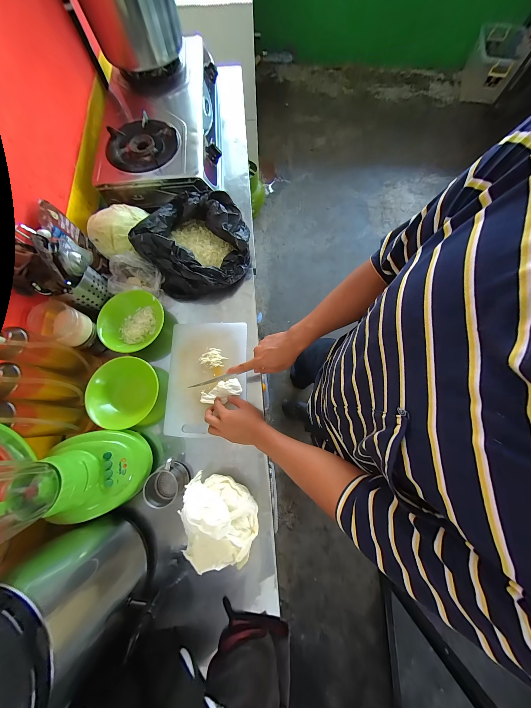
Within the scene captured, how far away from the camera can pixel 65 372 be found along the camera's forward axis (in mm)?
510

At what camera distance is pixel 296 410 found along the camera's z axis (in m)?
1.280

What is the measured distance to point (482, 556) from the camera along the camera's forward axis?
7.11 inches

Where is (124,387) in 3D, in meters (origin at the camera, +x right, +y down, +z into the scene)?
(-0.350, 0.082, 0.560)

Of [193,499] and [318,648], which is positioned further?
[318,648]

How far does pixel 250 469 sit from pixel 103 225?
2.500ft

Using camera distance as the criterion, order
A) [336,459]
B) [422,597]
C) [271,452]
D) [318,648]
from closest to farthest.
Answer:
[422,597]
[336,459]
[271,452]
[318,648]

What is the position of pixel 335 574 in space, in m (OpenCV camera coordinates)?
(0.352, 1.109, 1.133)

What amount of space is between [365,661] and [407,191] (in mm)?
2845

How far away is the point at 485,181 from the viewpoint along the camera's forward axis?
0.210 metres

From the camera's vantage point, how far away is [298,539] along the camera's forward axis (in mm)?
1207

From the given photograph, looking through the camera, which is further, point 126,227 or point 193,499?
point 126,227

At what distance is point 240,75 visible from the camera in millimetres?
914

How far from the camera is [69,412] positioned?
0.500 meters

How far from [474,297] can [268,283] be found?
1446 mm

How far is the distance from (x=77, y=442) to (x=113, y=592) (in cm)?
29.1

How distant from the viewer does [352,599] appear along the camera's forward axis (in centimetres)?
110.2

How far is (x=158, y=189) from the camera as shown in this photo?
2.210ft

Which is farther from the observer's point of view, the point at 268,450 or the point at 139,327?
the point at 139,327

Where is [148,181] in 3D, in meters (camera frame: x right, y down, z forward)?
(-0.341, -0.503, 0.657)

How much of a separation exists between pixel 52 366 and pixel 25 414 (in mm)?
110

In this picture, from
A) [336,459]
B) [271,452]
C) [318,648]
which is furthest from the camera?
[318,648]

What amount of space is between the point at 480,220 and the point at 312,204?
1.753 m
